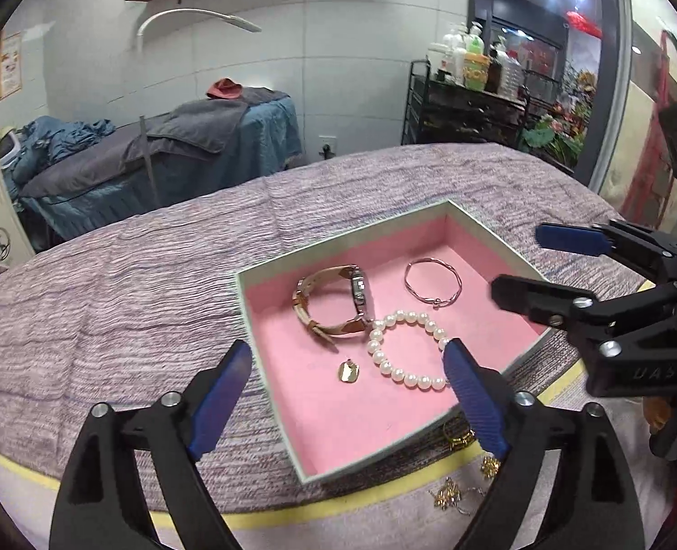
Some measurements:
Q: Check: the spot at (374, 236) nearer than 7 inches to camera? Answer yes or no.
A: No.
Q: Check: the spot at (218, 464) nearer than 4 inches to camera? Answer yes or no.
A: No.
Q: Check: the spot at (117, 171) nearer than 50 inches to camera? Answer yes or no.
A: Yes.
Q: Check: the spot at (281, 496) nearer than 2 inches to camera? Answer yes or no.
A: No.
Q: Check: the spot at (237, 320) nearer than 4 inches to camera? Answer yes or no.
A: No.
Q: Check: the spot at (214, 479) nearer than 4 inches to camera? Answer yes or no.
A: No.
